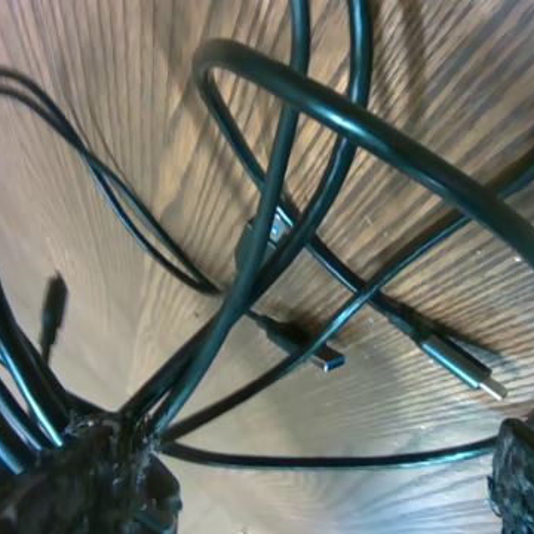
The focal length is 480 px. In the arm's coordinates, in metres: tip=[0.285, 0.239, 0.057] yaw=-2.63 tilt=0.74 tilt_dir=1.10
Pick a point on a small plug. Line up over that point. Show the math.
Small plug: at (439, 347)
Where the gripper would land: (470, 251)
Error right in the picture ≈ 0.000 m
Error up in the picture ≈ -0.040 m
Picture right, in the arm's axes = (cos(yaw), sin(yaw)) = (cos(-2.63), sin(-2.63)) = (-0.872, -0.490)
Picture up, in the arm's axes = (-sin(yaw), cos(yaw)) = (0.490, -0.872)
Move = error right * picture right + error up * picture up = 0.000 * (-0.872, -0.490) + (-0.040) * (0.490, -0.872) = (-0.020, 0.035) m
Target = tip + move = (0.285, 0.239) + (-0.020, 0.035) = (0.265, 0.274) m
Distance to move = sqrt((-0.020)^2 + 0.035^2) = 0.040 m
Lined up already (within 0.02 m)? 0.040 >= 0.02, so no
